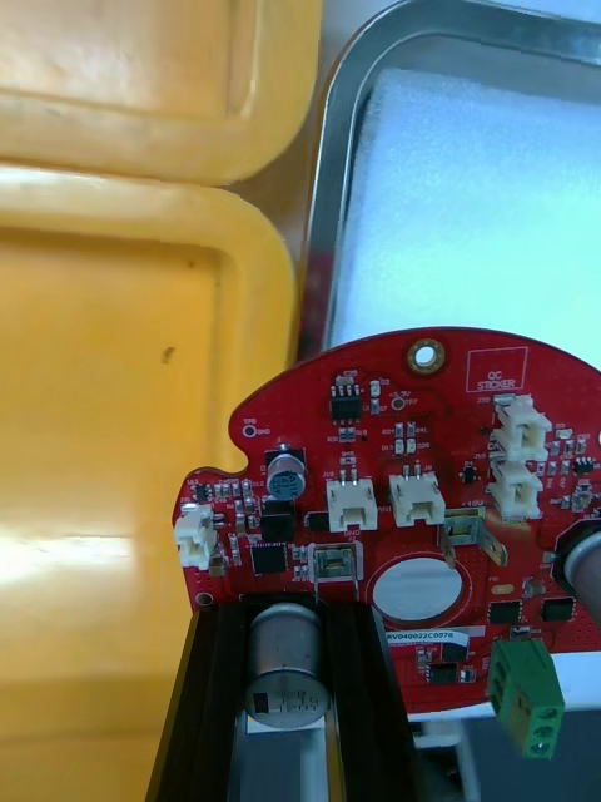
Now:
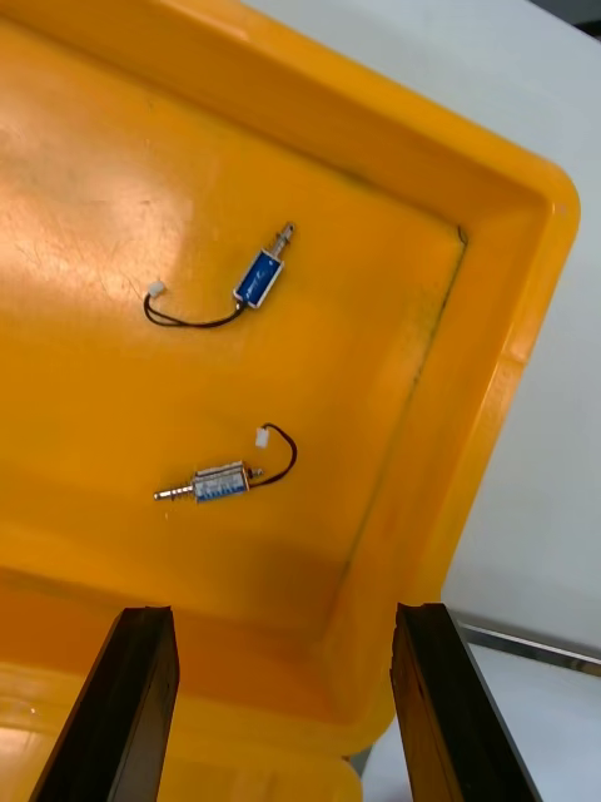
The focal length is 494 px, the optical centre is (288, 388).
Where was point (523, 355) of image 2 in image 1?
out of view
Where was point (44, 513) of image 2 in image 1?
out of view
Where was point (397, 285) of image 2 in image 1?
out of view
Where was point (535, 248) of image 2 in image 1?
out of view
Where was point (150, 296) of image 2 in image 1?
out of view
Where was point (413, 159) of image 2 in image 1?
out of view
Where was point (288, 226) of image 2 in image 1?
out of view
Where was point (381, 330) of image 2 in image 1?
out of view
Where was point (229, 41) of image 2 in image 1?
out of view
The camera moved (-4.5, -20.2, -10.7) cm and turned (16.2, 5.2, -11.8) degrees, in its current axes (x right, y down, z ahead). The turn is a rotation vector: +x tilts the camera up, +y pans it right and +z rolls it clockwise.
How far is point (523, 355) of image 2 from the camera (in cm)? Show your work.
Match in image 1: out of view, so can't triangulate
Depth by eye: about 23.7 cm
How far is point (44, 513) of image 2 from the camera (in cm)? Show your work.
Match in image 1: out of view, so can't triangulate
Depth by eye: about 26.5 cm
